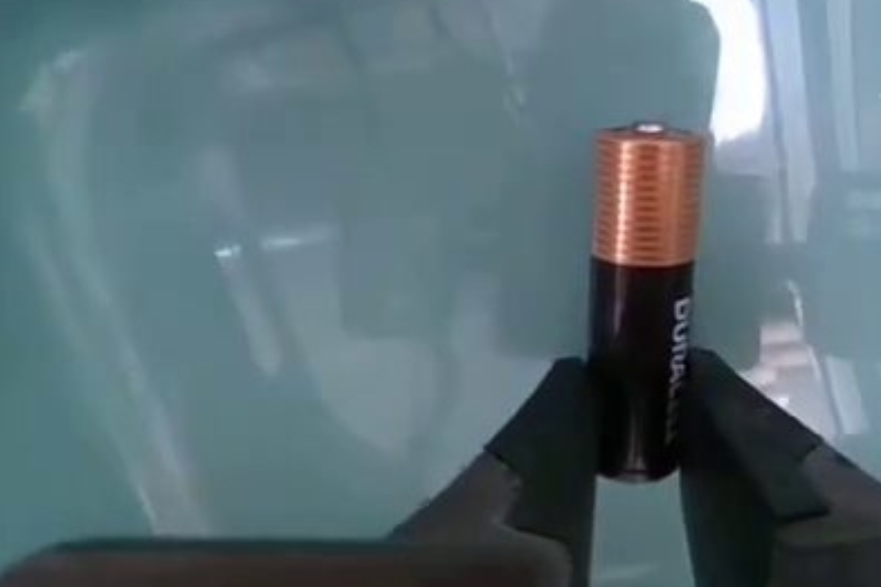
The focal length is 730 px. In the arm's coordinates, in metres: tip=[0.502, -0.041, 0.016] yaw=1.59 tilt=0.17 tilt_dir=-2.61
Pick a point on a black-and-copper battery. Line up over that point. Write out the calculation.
Black-and-copper battery: at (650, 154)
Spot straight below the gripper: (615, 393)
Gap right in the image: about 0.003 m
Gap up in the image: about 0.036 m
Image right, in the arm's axes = (cos(yaw), sin(yaw)) = (cos(1.59), sin(1.59)) = (-0.019, 1.000)
Image up, in the arm's axes = (-sin(yaw), cos(yaw)) = (-1.000, -0.019)
Move = gap right * image right + gap up * image up = 0.003 * (-0.019, 1.000) + 0.036 * (-1.000, -0.019) = (-0.036, 0.002) m
New position = tip + move = (0.502, -0.041) + (-0.036, 0.002) = (0.466, -0.039) m
Length of the move = sqrt((-0.036)^2 + 0.002^2) = 0.036 m
Already lined up (within 0.02 m)? 0.036 >= 0.02, so no
